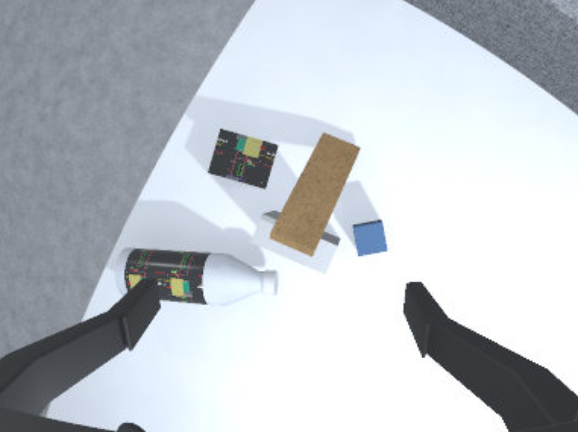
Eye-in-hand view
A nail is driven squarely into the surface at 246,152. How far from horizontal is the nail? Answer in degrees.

79 degrees

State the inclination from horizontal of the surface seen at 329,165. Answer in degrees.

36 degrees

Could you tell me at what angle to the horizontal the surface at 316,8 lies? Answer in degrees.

0 degrees

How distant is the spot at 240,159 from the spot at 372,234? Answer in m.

0.189 meters

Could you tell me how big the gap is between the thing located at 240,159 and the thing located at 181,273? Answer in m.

0.091 meters

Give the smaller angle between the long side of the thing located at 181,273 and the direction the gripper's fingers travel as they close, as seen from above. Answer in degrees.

1 degree

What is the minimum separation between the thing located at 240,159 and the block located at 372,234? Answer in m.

0.118 meters

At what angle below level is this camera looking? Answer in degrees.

80 degrees

